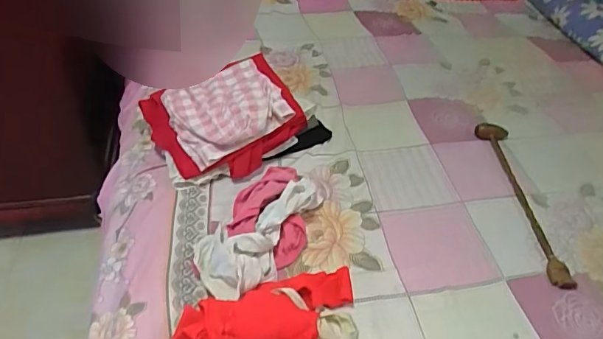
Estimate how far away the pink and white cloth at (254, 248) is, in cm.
82.3
